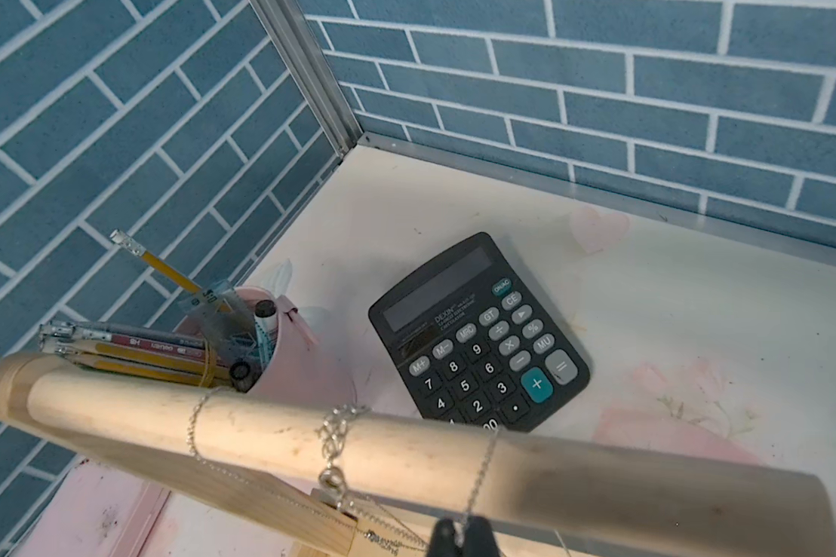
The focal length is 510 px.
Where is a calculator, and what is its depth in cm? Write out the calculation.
Pixel: (490, 365)
Opposite edges: (411, 396), (539, 300)
Apparent span = sqrt((539 - 411)^2 + (396 - 300)^2) = 160 px
Actual span: about 12.0 cm
Distance = focal length * actual span / apparent span = 510 * 12.0 / 160 = 38.2 cm
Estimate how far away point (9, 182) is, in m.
0.404
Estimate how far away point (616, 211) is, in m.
0.452
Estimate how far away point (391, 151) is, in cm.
61.3
